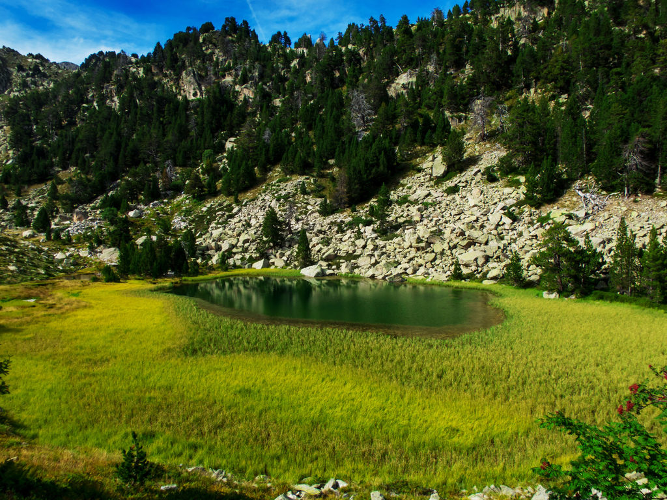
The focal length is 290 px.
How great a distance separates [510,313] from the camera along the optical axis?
101ft

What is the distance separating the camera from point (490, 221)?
194 ft

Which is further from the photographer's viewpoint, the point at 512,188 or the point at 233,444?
the point at 512,188

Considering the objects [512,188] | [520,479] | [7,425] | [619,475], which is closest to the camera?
[619,475]

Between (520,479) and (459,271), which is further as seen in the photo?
(459,271)

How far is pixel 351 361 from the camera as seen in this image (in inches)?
698

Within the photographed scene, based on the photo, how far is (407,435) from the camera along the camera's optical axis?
1030 centimetres

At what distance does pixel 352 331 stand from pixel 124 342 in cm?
1687

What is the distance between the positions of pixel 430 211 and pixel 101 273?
72.9 m

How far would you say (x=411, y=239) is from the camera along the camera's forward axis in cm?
6228

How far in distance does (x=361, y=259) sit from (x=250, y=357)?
47004mm

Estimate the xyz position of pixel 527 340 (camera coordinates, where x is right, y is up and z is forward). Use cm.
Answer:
(1415, -664, 2150)

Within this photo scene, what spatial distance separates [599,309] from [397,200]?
179 ft

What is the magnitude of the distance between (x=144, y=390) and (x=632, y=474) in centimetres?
1695

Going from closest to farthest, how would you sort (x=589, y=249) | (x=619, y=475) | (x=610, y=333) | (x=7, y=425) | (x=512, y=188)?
1. (x=619, y=475)
2. (x=7, y=425)
3. (x=610, y=333)
4. (x=589, y=249)
5. (x=512, y=188)

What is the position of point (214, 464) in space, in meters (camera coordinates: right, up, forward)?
(-3.41, -6.15, 8.44)

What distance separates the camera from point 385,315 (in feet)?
102

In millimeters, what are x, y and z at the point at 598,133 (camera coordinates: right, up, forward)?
(52728, 23154, 58625)

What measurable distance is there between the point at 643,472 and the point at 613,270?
40450 millimetres

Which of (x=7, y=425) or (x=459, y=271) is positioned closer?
(x=7, y=425)

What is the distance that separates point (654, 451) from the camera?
4949 mm

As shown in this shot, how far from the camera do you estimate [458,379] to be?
596 inches

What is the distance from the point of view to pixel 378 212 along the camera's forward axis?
7156 centimetres
